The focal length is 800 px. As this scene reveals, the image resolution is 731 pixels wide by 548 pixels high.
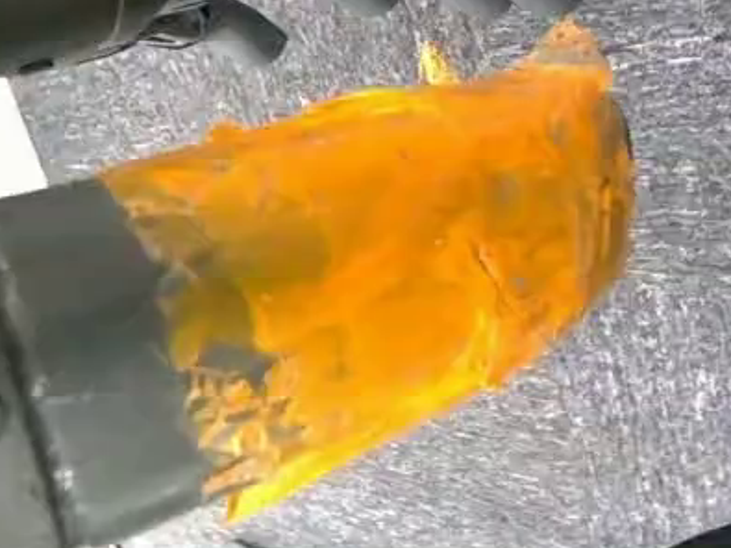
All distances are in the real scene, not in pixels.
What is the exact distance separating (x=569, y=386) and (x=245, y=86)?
466mm

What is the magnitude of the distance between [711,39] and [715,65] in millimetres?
20

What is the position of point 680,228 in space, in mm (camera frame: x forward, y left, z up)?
(650, -262, 38)

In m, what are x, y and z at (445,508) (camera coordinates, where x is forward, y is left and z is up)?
(1.008, -0.100, -0.291)

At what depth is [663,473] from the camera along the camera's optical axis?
30.65 inches

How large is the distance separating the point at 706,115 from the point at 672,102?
2.7 cm

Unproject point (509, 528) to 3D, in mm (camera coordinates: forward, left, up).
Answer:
(953, -172, -300)

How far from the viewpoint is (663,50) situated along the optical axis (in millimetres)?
588

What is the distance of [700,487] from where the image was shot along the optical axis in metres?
0.759

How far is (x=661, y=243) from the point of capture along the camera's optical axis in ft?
2.187

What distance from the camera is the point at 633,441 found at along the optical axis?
78.2 centimetres

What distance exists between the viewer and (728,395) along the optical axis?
0.694 metres

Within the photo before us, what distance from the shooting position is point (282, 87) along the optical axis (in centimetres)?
82.2

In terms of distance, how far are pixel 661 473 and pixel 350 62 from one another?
503 millimetres

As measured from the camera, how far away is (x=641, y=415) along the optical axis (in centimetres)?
76.3

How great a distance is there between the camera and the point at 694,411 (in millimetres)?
722
